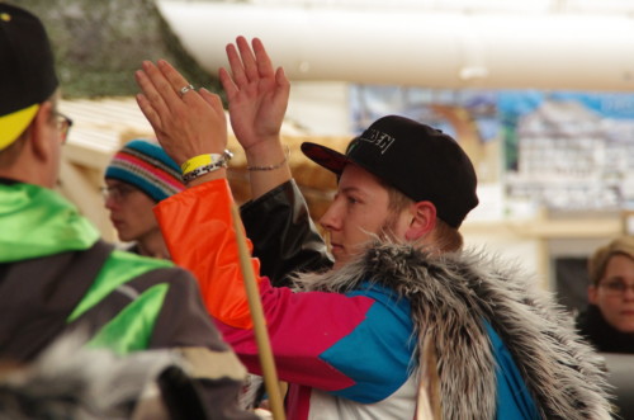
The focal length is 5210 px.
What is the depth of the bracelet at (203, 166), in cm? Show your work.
Opposite edges: (181, 174), (232, 153)
Actual span ≈ 8.7 cm
Span in the image = √((232 - 181)² + (174 - 153)²) = 55 px
Distance = focal length · actual span / span in the image = 5210 · 8.7 / 55 = 824.1 cm
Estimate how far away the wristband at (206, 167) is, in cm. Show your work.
Opposite edges: (181, 174), (232, 153)
Actual span ≈ 8.7 cm
Span in the image = √((232 - 181)² + (174 - 153)²) = 55 px
Distance = focal length · actual span / span in the image = 5210 · 8.7 / 55 = 824.1 cm
